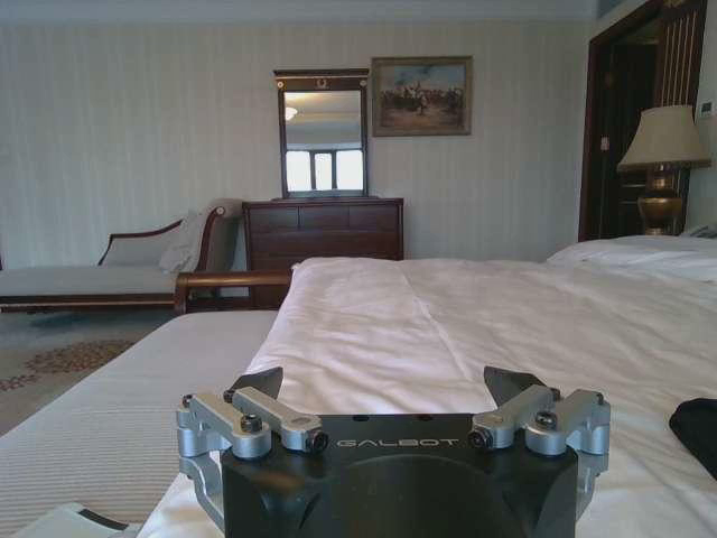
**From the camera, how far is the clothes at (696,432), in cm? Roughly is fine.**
around 40 centimeters

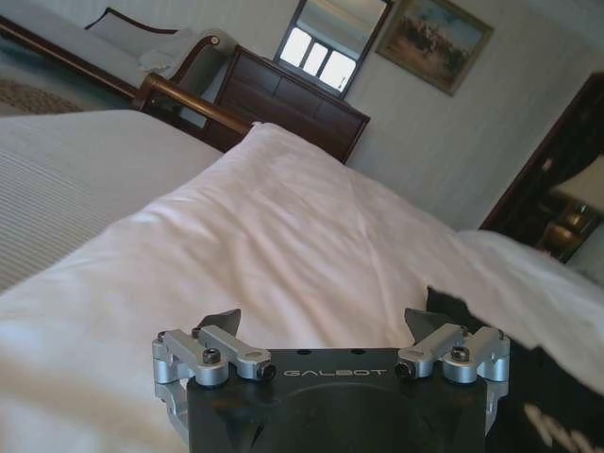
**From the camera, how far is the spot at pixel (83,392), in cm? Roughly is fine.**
around 19 centimeters

